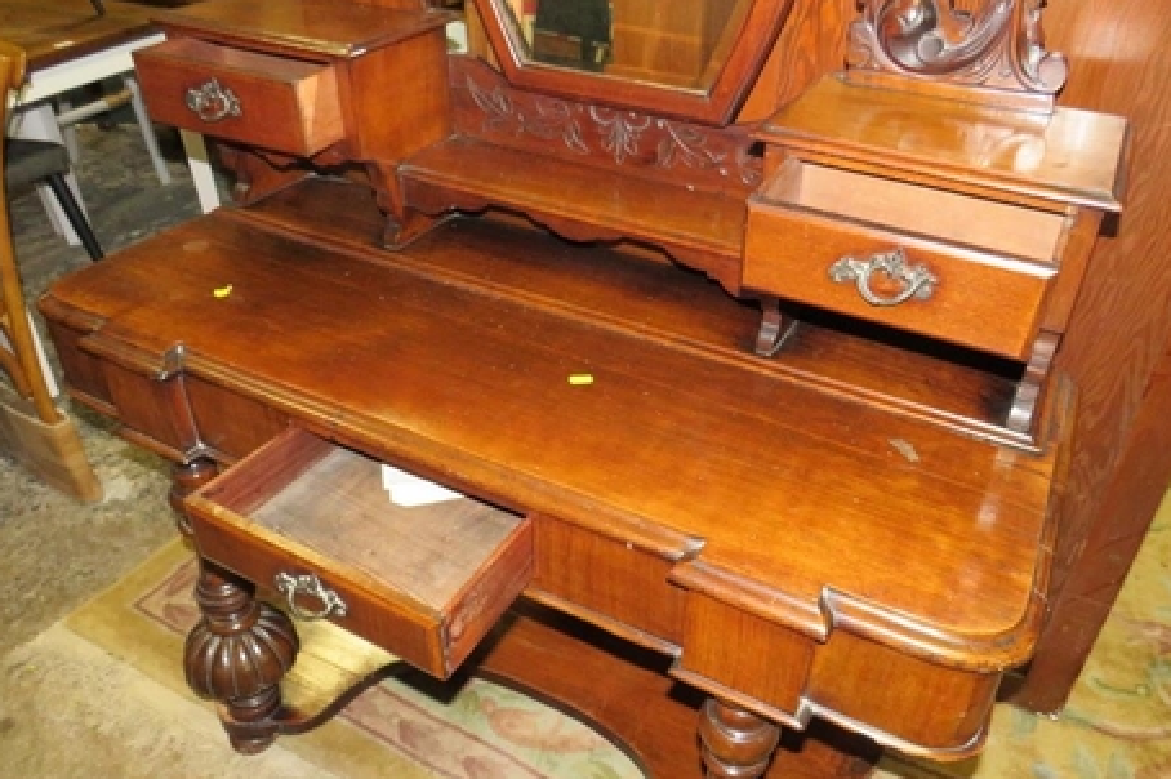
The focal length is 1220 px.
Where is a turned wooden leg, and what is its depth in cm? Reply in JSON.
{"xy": [236, 643], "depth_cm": 179.1}
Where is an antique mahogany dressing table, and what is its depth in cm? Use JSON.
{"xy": [617, 339], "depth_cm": 153.0}
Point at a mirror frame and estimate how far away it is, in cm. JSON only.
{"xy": [635, 88], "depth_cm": 155.1}
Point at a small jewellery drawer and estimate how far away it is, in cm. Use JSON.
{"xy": [364, 550], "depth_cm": 141.8}
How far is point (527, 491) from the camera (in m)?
1.299
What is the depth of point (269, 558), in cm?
134.5
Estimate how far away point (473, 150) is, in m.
1.699
